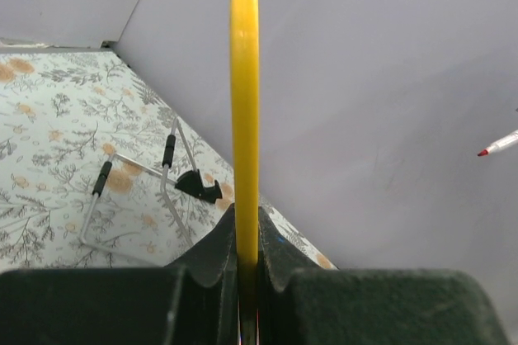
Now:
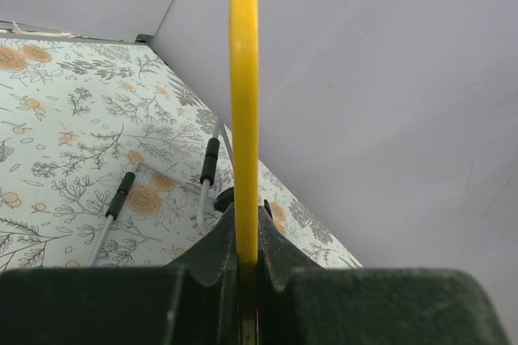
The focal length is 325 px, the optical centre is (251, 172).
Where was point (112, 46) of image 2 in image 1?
[82, 54]
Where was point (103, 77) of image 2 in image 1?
[77, 83]
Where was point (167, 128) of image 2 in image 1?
[133, 124]
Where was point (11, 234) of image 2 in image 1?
[25, 206]
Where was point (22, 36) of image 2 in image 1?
[6, 50]
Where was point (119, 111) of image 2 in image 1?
[93, 111]
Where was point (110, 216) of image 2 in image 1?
[96, 193]
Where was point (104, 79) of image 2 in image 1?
[78, 85]
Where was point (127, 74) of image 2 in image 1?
[97, 79]
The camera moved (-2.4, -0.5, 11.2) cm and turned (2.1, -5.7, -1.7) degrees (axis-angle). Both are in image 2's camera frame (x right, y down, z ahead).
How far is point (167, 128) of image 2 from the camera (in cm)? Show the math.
Same point in image 1: (133, 124)
Lens distortion: small
With the camera's turn undone = (133, 124) rotated by (-2.1, 5.7, 1.7) degrees = (170, 134)
Parallax in y = 134 - 128 = 6 px, too small to triangulate
Estimated depth: about 42.5 cm
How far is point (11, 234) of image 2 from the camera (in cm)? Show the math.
Same point in image 1: (25, 206)
Lens distortion: small
With the camera's turn undone = (25, 206) rotated by (-2.1, 5.7, 1.7) degrees = (68, 210)
Parallax in x = 68 - 11 = 57 px
Pixels from centre = 68 - 251 = -183 px
Depth = (focal length * move right - pixels from centre * move ahead) / parallax = (325 * (-2.4) - (-183) * 11.2) / 57 = (-780 - (-2049.6)) / 57 = 1269.6 / 57 = 22.3 cm
